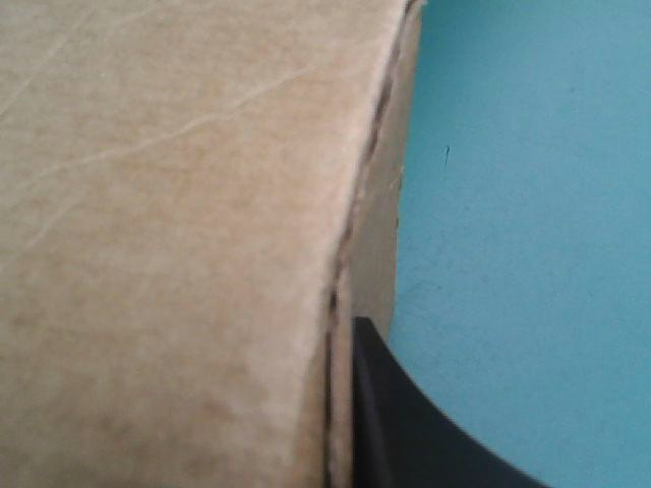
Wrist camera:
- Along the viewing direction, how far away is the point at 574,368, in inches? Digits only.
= 9.3
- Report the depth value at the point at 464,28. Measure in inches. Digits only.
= 13.6
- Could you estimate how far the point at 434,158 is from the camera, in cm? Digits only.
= 29.6
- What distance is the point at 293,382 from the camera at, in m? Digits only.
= 0.075
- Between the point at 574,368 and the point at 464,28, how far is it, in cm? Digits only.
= 22.8
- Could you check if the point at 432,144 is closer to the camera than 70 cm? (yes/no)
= yes
